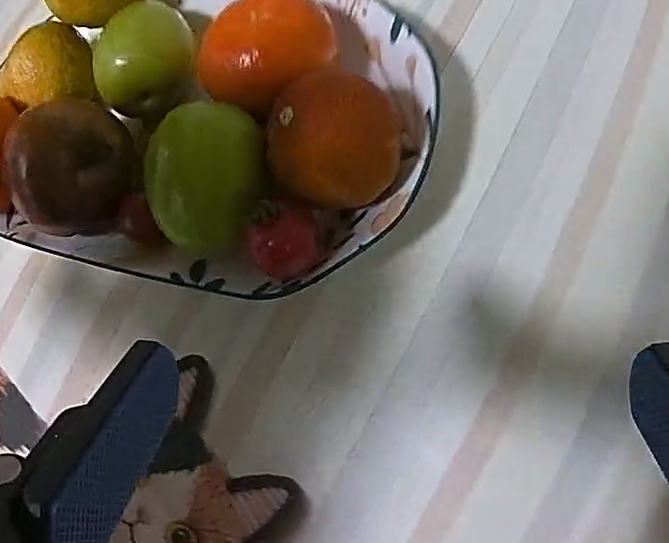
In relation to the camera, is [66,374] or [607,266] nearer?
[607,266]

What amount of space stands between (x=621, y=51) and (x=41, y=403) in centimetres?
34.8

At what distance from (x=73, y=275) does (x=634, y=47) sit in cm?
31.4

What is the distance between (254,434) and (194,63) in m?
0.18

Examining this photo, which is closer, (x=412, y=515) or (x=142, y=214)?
(x=412, y=515)

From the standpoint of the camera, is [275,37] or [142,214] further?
[142,214]

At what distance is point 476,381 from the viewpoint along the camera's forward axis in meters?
0.23

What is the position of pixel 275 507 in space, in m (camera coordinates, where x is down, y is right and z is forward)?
(0.102, -0.027, 0.233)

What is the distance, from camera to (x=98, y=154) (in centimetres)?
24.1

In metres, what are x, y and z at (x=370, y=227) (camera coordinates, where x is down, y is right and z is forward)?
(-0.017, 0.014, 0.228)

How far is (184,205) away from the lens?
0.22 metres

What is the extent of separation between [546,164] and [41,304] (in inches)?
10.52

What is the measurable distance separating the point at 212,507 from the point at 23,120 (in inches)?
7.52

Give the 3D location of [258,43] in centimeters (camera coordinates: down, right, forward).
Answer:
(-9.4, -3.4, 22.8)

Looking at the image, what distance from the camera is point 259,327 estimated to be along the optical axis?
256mm

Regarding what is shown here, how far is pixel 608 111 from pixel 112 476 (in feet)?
0.82

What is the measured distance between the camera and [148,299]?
0.27 m

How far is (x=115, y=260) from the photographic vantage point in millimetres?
250

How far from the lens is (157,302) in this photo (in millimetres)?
271

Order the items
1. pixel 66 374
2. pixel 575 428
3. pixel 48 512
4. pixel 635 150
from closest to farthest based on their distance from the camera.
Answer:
pixel 48 512, pixel 575 428, pixel 635 150, pixel 66 374

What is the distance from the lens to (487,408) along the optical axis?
0.734 feet

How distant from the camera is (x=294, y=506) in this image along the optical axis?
23.1 cm

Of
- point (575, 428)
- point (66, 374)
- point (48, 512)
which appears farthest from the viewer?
point (66, 374)
